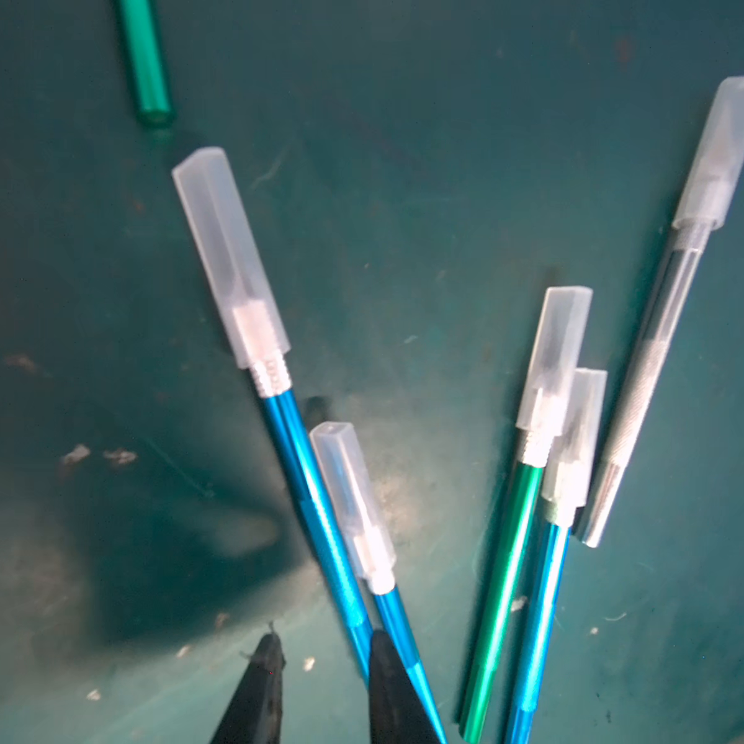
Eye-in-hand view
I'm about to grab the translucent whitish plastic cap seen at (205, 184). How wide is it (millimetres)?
~12 millimetres
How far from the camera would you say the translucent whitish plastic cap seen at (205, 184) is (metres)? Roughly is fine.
~0.09 metres
